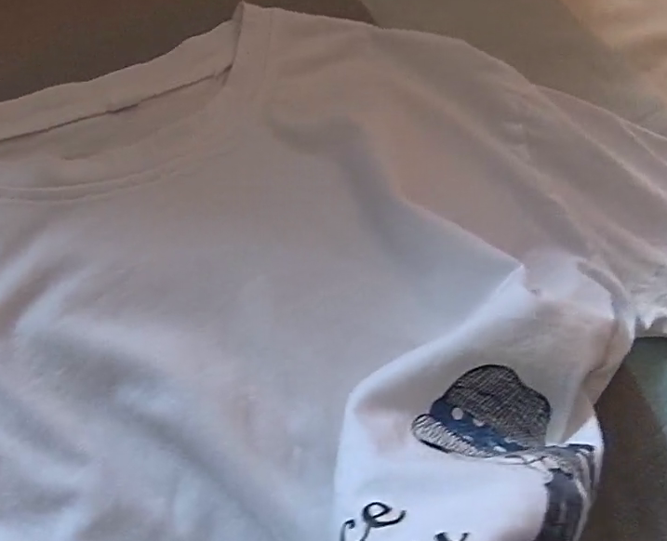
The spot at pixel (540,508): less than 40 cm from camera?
yes
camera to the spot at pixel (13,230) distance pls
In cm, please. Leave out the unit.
26.8
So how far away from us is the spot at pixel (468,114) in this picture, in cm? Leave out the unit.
36.8
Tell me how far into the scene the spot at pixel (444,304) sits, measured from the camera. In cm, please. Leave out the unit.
30.4
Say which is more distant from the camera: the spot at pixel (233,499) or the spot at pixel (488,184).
spot at pixel (488,184)
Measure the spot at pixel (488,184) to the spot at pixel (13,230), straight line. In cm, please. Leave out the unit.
22.7
